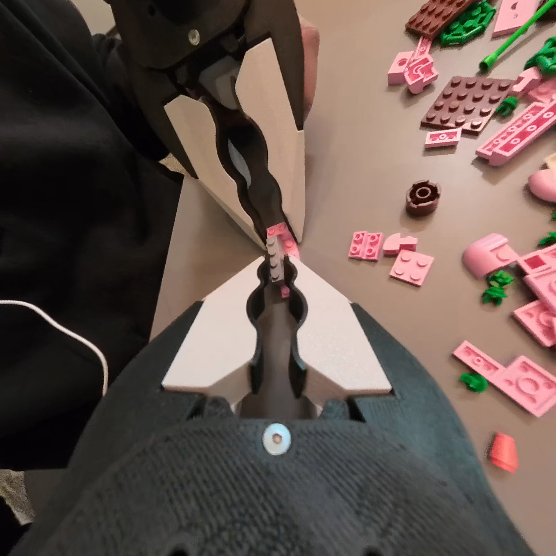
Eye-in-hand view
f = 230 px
Work out how far the spot at 177,334 is from the camera's viewpoint. Report lengths in m. Digits only.
=> 0.079
Work out how far the spot at 113,166 is from the camera's viewpoint. Report lengths in m. Digits only.
=> 0.217
Work out how far the spot at 536,381 is from the camera's viewpoint. Report lengths in m. Digits only.
=> 0.090
Work out how far the spot at 185,38 is from the camera's viewpoint. Report lengths in m. Digits only.
=> 0.112
Work out how far the spot at 71,154 is from the camera's viewpoint. Report lengths in m. Digits only.
=> 0.190
Work out how far the spot at 196,162 is from the camera's viewpoint. Report lengths in m. Digits only.
=> 0.140
How far is the spot at 498,492 from where the picture was taken, in m? Digits only.
=> 0.091
how far is the spot at 536,381 from the spot at 113,166 in real life
Report lengths in m. Digits only.
=> 0.318
